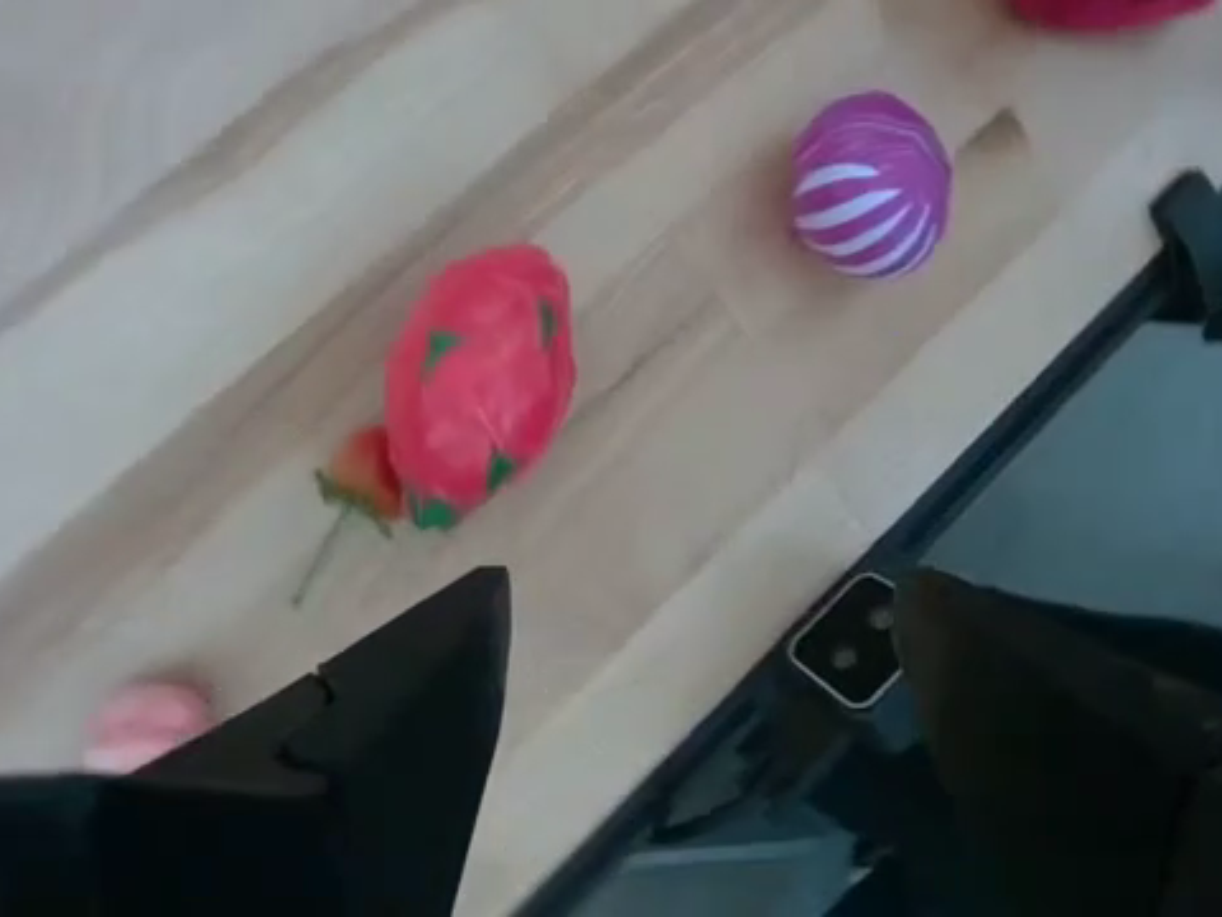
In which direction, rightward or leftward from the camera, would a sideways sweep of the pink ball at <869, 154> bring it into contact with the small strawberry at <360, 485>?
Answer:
leftward
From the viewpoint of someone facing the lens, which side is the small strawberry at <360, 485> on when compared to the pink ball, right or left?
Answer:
right
